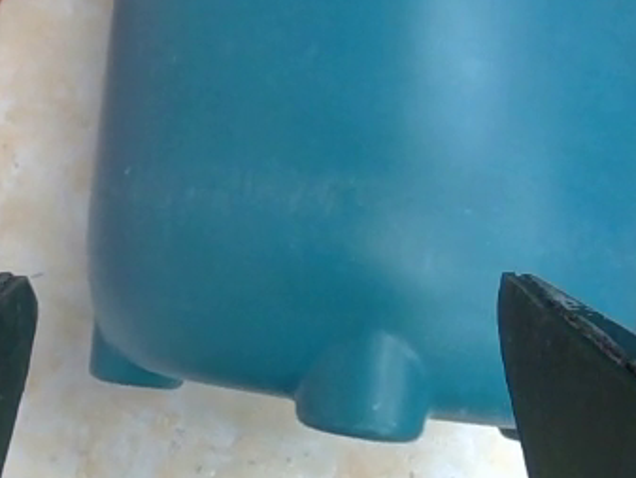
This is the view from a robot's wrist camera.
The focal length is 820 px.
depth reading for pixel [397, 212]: 21.9 cm.
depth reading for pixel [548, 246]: 23.0 cm.
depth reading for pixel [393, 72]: 21.9 cm.
